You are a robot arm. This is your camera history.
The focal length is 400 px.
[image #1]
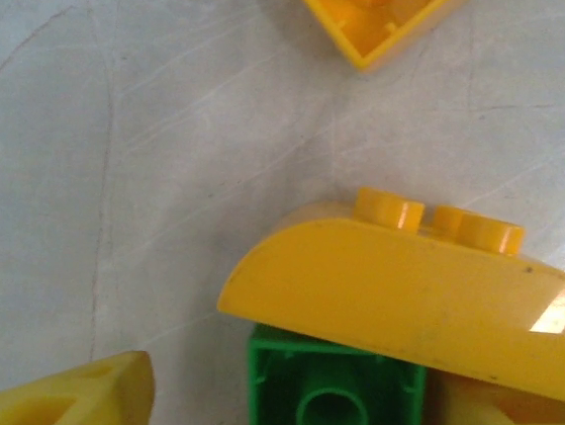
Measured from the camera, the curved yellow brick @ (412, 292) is 6 cm away.
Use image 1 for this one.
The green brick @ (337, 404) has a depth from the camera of 7 cm.
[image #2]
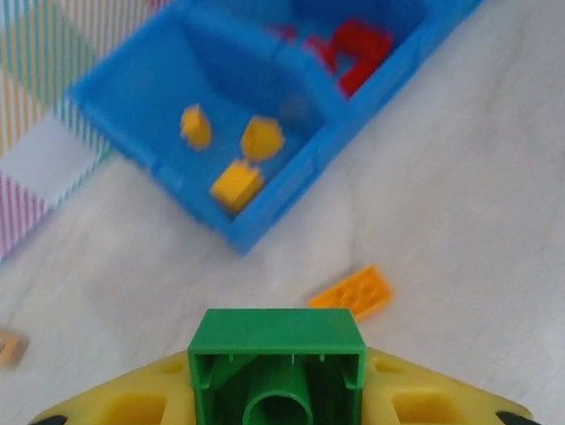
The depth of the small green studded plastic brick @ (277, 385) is 7 cm.
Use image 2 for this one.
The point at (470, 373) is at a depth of 29 cm.
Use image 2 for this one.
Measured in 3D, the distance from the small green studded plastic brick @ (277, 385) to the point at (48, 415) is 4 cm.
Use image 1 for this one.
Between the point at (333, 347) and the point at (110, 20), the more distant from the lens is the point at (110, 20).
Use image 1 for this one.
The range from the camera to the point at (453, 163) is 9 cm.
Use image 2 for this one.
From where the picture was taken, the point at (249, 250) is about 39 cm away.
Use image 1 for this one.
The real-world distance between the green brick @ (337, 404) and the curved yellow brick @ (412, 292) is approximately 3 cm.
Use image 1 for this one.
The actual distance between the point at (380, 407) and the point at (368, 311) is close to 3 cm.
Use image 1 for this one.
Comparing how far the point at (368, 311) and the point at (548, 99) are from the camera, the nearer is the point at (368, 311).
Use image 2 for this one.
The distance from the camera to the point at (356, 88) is 42 cm.
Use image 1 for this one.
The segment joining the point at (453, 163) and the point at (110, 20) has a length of 8 cm.
